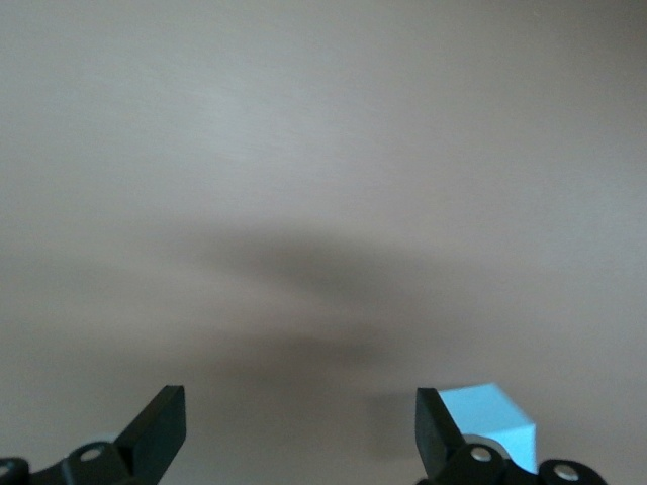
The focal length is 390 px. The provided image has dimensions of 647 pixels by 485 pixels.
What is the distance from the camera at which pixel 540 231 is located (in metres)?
0.305

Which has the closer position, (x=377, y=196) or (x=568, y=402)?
(x=377, y=196)

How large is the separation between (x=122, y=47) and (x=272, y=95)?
101 millimetres

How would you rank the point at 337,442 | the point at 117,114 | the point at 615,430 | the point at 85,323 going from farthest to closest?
the point at 615,430
the point at 337,442
the point at 85,323
the point at 117,114

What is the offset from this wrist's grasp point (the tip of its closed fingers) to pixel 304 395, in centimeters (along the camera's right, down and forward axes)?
(-0.7, 5.7, 15.0)

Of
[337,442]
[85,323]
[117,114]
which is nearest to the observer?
[117,114]

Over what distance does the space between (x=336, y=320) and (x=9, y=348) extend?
0.795 feet

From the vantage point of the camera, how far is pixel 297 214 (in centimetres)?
28.5

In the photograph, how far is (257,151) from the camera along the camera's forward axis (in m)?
0.274

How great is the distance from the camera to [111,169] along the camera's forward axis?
26.8cm

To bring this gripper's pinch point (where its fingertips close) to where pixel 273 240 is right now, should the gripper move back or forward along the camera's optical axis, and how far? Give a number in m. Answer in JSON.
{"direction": "forward", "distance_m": 0.123}

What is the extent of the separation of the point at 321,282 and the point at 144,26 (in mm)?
210

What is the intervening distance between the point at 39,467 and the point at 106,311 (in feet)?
0.466

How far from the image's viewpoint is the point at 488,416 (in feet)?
0.977

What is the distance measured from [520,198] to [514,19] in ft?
0.414

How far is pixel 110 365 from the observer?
0.970 ft

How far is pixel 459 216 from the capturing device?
29.6 centimetres

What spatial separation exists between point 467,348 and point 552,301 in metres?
0.079

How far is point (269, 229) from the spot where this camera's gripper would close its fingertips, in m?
0.146

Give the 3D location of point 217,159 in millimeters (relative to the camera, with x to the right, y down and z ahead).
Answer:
(-76, -61, 273)

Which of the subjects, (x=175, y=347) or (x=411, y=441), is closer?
(x=175, y=347)

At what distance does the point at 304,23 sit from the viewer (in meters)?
0.260

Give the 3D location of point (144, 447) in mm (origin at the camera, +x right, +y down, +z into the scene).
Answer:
(-55, 61, 117)

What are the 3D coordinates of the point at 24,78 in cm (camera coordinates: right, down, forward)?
(-19.6, -11.0, 25.3)

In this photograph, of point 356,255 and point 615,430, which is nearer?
point 356,255

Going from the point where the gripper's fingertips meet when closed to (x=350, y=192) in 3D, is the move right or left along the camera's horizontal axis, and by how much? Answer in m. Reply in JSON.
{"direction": "right", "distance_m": 0.027}

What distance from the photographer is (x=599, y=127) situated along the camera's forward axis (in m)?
0.292
